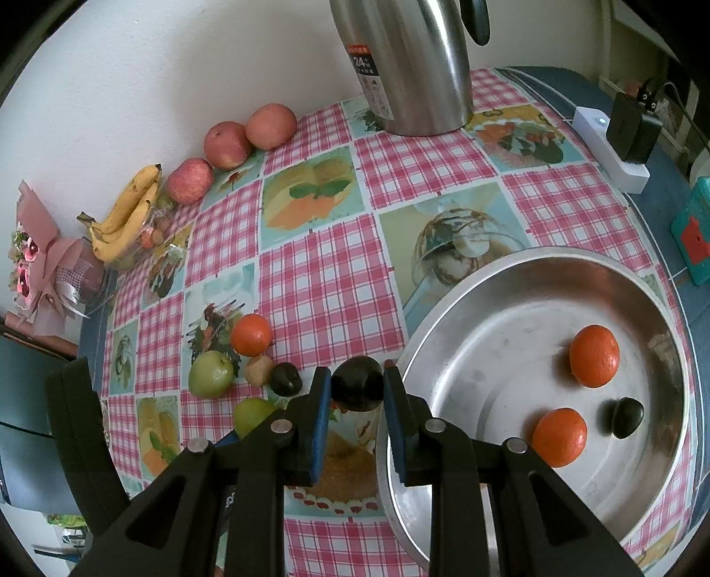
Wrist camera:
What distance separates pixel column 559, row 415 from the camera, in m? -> 0.114m
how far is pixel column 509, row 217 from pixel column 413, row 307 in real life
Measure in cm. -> 11.2cm
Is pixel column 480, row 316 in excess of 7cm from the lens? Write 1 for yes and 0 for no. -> 1
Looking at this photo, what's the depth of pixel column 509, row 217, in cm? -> 18.9cm
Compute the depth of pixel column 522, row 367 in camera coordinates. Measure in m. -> 0.154m
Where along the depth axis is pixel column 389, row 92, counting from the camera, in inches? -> 8.2in
